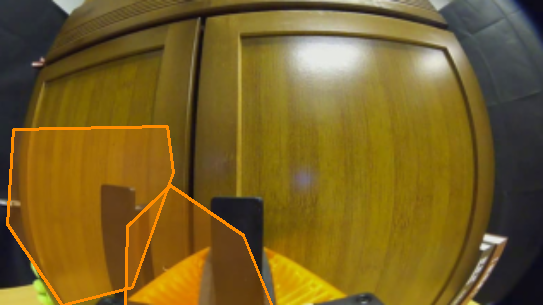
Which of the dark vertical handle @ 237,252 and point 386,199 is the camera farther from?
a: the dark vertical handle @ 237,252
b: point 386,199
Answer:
b
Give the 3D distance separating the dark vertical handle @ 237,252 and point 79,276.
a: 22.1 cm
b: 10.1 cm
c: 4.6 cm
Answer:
a
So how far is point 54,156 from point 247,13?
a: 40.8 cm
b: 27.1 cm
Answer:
b
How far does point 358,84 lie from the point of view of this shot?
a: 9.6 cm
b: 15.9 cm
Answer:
b
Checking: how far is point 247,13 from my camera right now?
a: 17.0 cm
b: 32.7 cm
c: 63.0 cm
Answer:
a
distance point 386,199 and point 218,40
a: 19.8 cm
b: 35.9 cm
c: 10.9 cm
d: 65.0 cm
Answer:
a
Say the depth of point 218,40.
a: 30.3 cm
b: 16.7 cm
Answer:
b
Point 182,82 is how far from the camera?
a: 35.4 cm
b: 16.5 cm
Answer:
b
